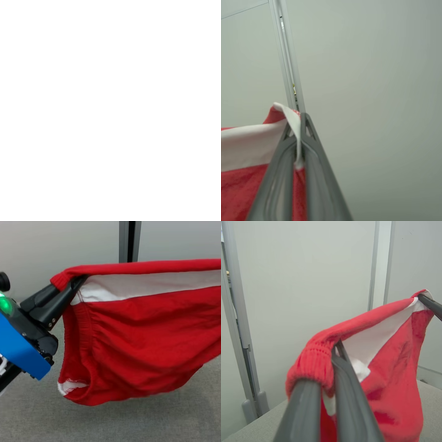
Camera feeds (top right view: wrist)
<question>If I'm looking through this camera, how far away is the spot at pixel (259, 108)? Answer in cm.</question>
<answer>The depth is 70.9 cm.</answer>
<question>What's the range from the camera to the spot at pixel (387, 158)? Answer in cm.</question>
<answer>Approximately 71.0 cm.</answer>
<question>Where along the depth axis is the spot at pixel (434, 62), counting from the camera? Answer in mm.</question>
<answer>That's 681 mm.</answer>
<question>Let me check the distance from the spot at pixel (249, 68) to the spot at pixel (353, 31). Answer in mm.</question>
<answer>Around 523 mm.</answer>
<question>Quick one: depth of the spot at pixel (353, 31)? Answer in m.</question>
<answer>Depth: 0.678 m.</answer>
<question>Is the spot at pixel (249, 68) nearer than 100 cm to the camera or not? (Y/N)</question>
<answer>Y</answer>
